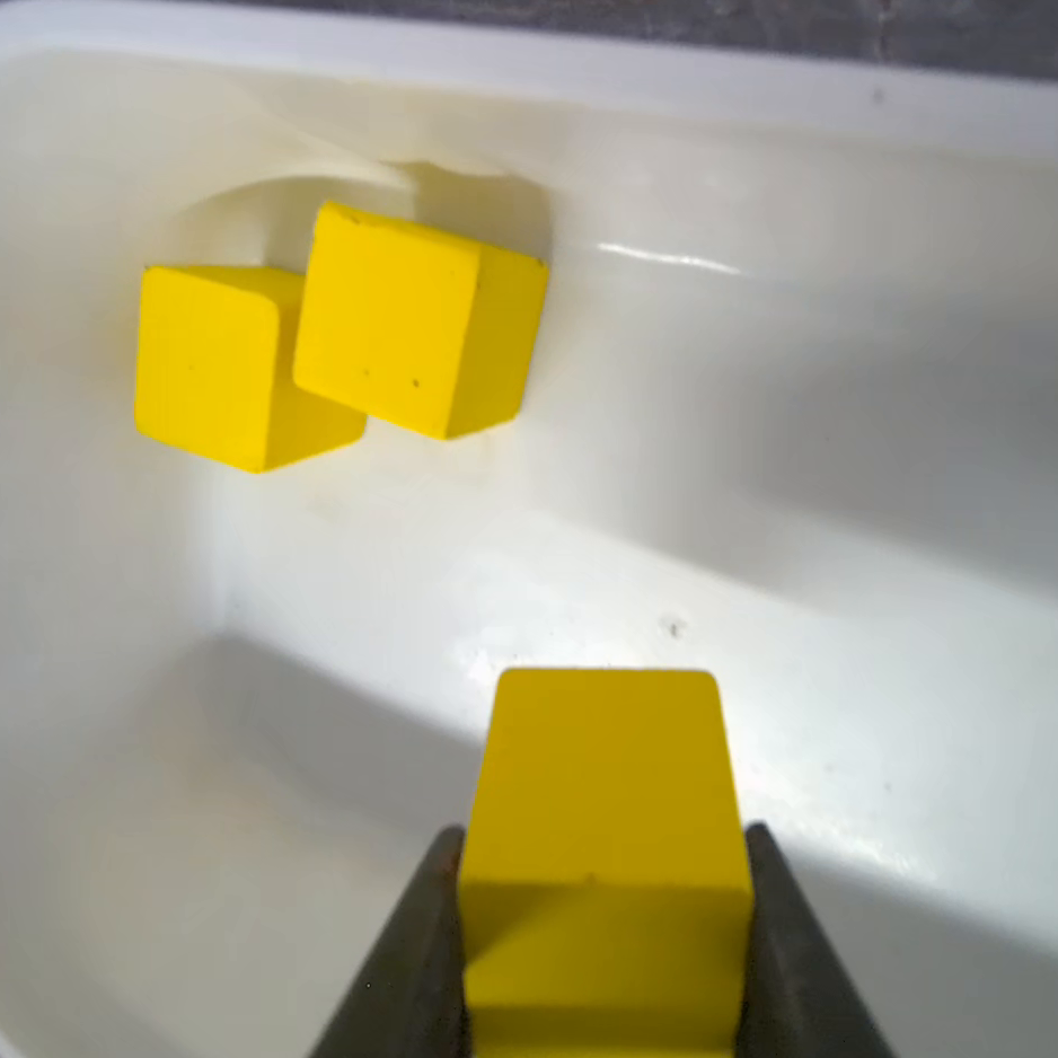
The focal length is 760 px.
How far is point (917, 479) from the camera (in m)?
0.13
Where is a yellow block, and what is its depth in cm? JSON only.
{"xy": [605, 773], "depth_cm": 8.9}
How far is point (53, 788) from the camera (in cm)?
15.5
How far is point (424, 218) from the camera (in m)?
0.15
